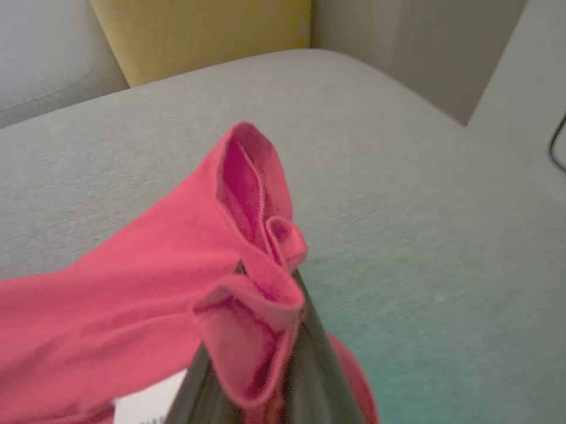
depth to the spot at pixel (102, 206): 7.5 inches
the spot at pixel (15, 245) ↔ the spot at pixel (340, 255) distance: 8.1 inches
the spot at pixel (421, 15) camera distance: 15.0 inches
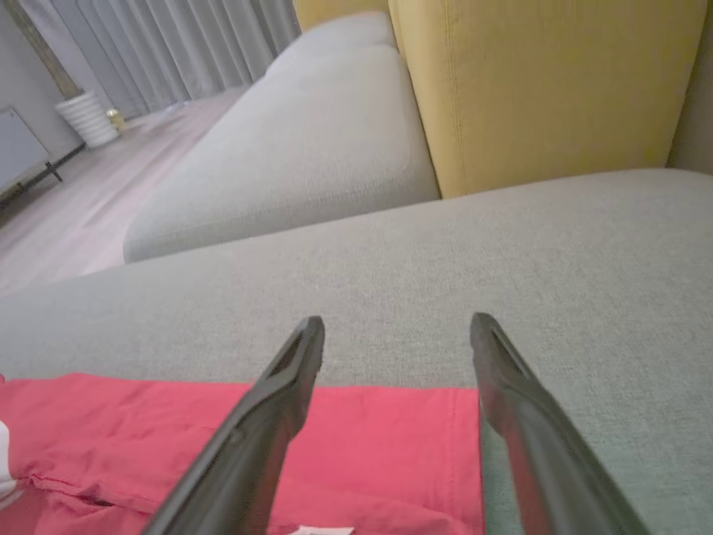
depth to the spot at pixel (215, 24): 130.1 inches
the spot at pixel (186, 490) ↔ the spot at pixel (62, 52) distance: 169.6 inches
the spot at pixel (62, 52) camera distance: 126.1 inches
